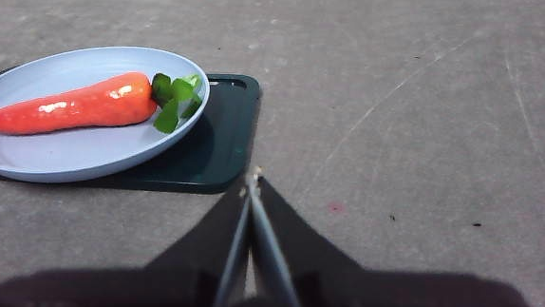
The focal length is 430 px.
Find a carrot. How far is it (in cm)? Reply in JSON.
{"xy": [117, 101], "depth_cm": 33.4}
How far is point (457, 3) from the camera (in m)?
0.619
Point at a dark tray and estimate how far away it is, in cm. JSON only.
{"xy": [208, 160], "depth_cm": 32.2}
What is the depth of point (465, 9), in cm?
60.0
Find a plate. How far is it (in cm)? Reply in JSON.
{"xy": [84, 153], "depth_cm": 32.6}
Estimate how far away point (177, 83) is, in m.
0.331
